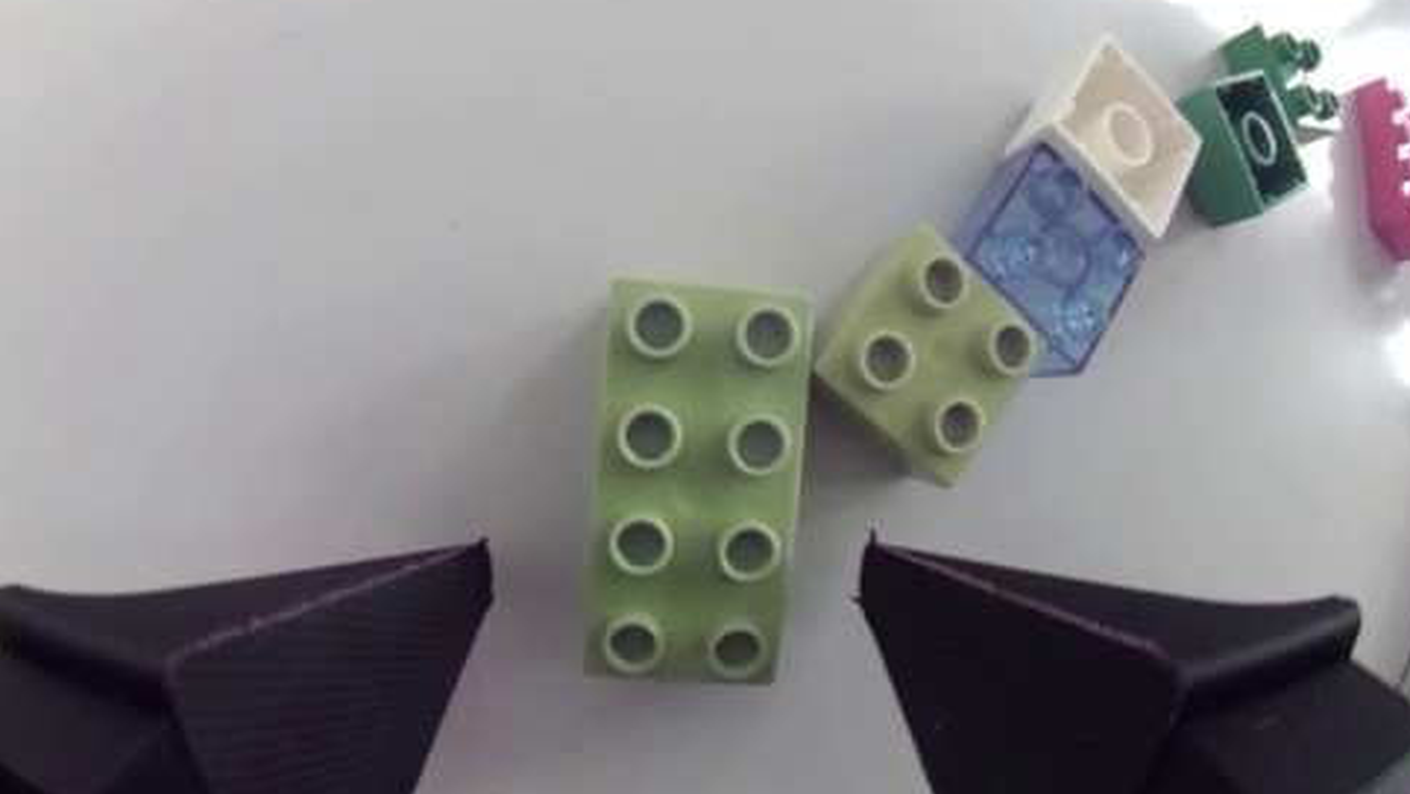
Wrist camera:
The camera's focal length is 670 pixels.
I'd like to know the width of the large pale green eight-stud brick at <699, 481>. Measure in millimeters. 30 mm or so.
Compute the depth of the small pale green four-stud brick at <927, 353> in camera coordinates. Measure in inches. That's 3.9 in.
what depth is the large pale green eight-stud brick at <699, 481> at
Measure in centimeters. The depth is 9.7 cm.
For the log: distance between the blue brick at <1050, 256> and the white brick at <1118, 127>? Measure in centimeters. roughly 3.5 cm
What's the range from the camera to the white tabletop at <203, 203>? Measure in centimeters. 11.6 cm, roughly.
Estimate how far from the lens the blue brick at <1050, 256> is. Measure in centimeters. The camera is 10.1 cm from the blue brick at <1050, 256>.
